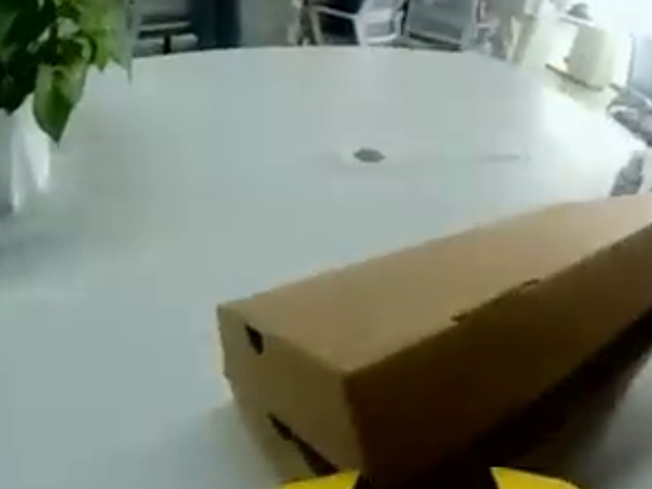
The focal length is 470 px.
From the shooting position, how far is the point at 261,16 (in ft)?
9.186

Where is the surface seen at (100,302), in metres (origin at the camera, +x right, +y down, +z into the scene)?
(-0.199, 0.047, 0.369)

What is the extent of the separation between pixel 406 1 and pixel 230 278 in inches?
121.93

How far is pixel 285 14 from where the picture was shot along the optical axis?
285.0 centimetres

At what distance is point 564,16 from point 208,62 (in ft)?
14.549

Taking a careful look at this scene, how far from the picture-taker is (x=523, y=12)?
317.5cm

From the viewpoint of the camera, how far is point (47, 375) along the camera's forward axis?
11.97 inches

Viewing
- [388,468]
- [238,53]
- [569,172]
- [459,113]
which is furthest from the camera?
[238,53]

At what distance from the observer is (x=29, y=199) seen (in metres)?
0.485

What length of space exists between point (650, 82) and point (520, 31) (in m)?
1.384

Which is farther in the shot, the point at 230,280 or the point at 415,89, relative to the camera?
the point at 415,89

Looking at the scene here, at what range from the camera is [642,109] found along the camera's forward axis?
2251 millimetres

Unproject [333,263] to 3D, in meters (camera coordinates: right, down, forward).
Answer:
(0.007, 0.017, 0.432)

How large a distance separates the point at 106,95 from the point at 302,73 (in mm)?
385

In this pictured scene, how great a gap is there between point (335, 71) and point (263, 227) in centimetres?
56.9

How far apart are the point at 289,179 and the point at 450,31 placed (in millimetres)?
2910

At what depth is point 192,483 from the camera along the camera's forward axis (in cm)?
25.5

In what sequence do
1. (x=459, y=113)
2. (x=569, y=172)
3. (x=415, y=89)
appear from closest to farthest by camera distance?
(x=569, y=172) < (x=459, y=113) < (x=415, y=89)

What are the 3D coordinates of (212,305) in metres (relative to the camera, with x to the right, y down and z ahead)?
(-0.096, 0.049, 0.379)

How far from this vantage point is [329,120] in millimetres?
706

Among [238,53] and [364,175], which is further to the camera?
[238,53]

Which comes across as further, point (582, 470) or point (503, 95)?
point (503, 95)

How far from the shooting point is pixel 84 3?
16.26 inches
